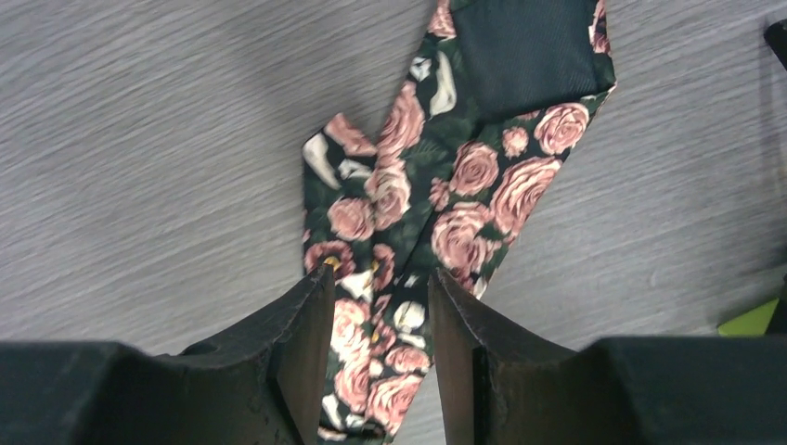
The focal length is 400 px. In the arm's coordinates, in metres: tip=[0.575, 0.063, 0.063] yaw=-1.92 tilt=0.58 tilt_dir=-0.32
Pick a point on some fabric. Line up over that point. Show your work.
Fabric: pixel (421, 198)
Where the gripper would land: (383, 242)
Gap right in the picture: about 0.017 m
Gap up in the picture: about 0.020 m
Picture right, in the arm's axes = (cos(yaw), sin(yaw)) = (cos(-1.92), sin(-1.92)) = (-0.342, -0.940)
Picture up, in the arm's axes = (-sin(yaw), cos(yaw)) = (0.940, -0.342)
Move = gap right * picture right + gap up * picture up = 0.017 * (-0.342, -0.940) + 0.020 * (0.940, -0.342) = (0.013, -0.023) m
New position = tip + move = (0.575, 0.063) + (0.013, -0.023) = (0.588, 0.040) m
Distance to move = sqrt(0.013^2 + (-0.023)^2) = 0.026 m
Lined up before moving (within 0.02 m)? 0.026 >= 0.02, so no
